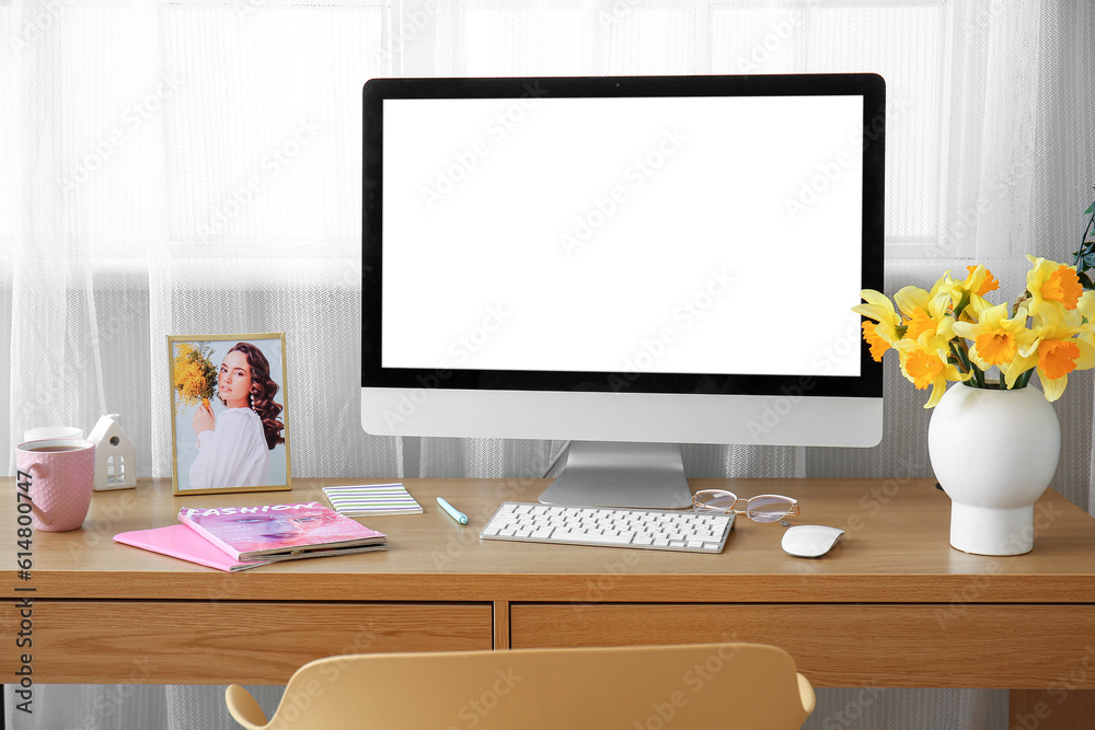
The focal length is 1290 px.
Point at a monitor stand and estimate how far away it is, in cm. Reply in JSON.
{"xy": [621, 476], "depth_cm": 165.5}
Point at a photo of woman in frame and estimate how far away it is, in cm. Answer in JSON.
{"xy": [229, 414], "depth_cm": 168.0}
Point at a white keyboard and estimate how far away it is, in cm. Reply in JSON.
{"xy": [609, 526], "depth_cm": 145.7}
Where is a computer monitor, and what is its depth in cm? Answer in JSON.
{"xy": [620, 266], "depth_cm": 159.5}
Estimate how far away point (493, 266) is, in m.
1.613
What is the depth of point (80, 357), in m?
1.844
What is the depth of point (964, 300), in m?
1.383
